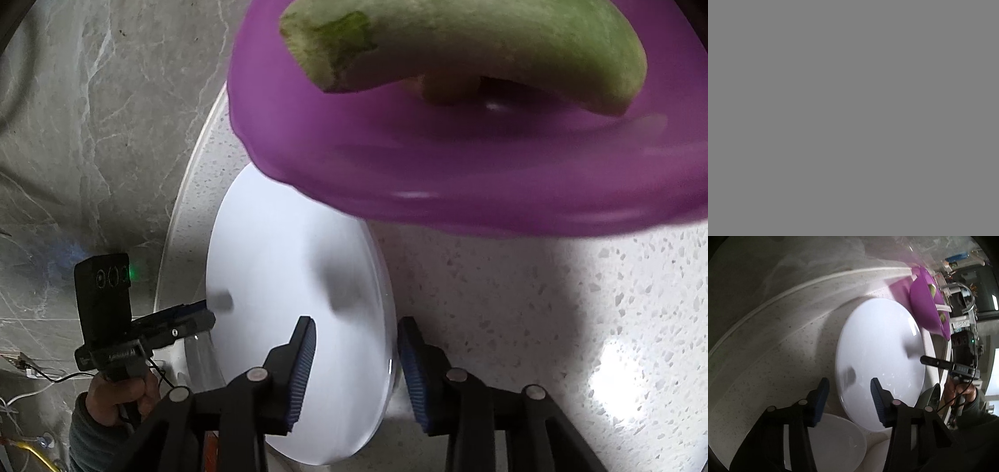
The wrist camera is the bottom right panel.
1. Along the viewing direction, how far away is the point at (915, 415)?
[A] 60 millimeters
[B] 93 millimeters
[A] 60 millimeters
2. Tell me how far into the scene the point at (759, 358) sits, measured from the camera.
[A] 199 millimeters
[B] 96 millimeters
[B] 96 millimeters
3. If you measured from the camera, would the point at (925, 388) or the counter at (780, 345) be closer?
[A] the counter at (780, 345)
[B] the point at (925, 388)
[A] the counter at (780, 345)
4. Along the viewing direction, how far away is the point at (923, 282)?
[A] 93 millimeters
[B] 178 millimeters
[C] 48 millimeters
[D] 25 millimeters
[B] 178 millimeters
5. How far does the point at (869, 353) lie from the point of view of this shot?
[A] 93 millimeters
[B] 294 millimeters
[C] 165 millimeters
[C] 165 millimeters
6. Compute the depth of the point at (766, 366) in camera coordinates.
[A] 101 millimeters
[B] 214 millimeters
[A] 101 millimeters
